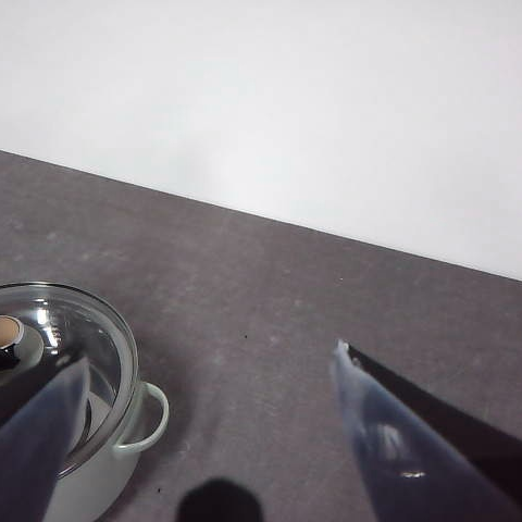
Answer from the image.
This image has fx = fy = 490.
Cam-frame end effector up/down to face the pot at (112,456): down
the pot at (112,456) horizontal side vs hand: left
the pot at (112,456) forward separation from the jaw tips along the approach axis: 8.9 inches
lateral move to align with the lid at (74,321): left: 5.8 inches
distance camera to the lid at (74,321): 21.0 inches
